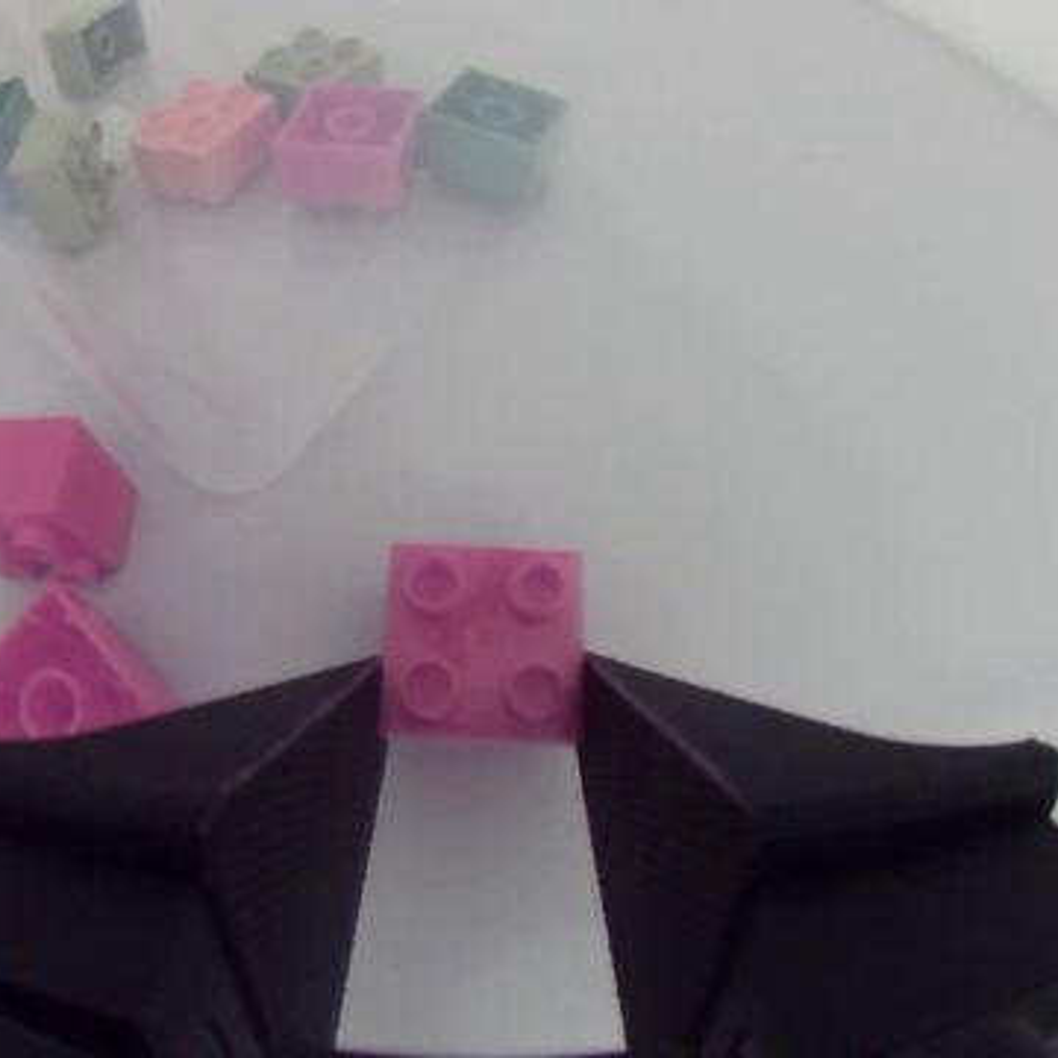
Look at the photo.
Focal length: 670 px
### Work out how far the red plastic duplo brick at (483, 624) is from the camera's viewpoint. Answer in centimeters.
10.1

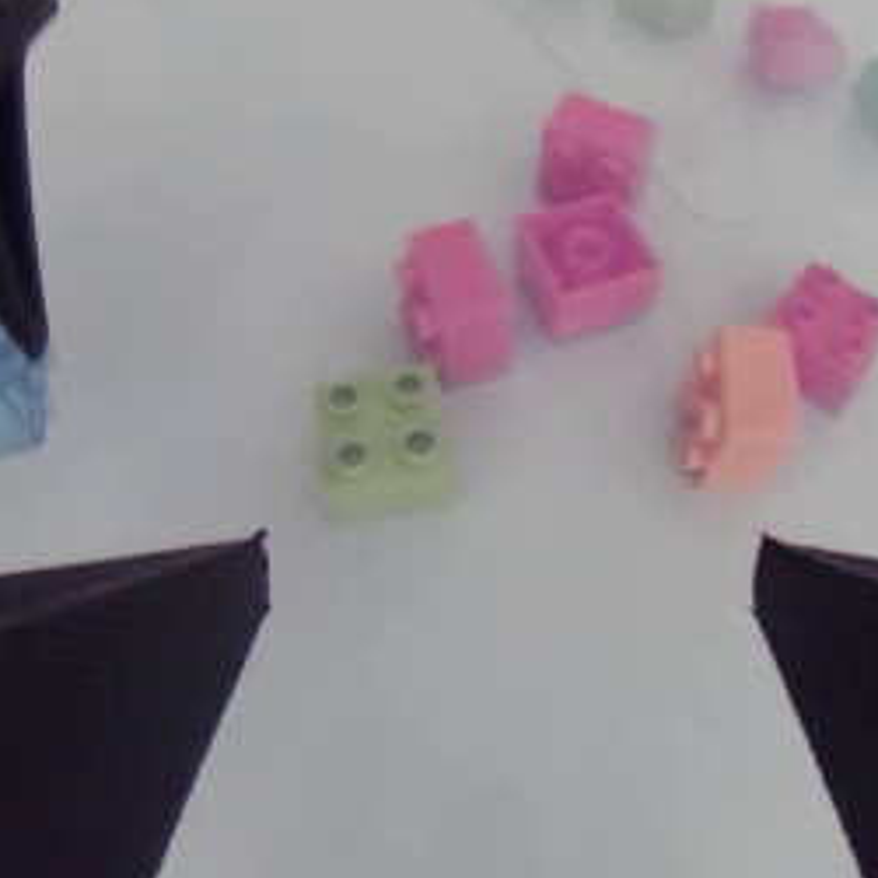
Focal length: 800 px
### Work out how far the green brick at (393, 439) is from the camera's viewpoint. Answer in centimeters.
18.6

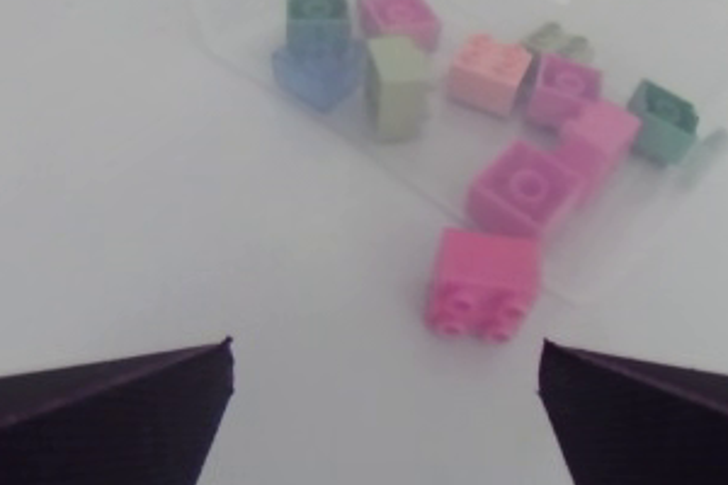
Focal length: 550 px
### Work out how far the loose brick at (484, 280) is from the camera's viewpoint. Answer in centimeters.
16.1

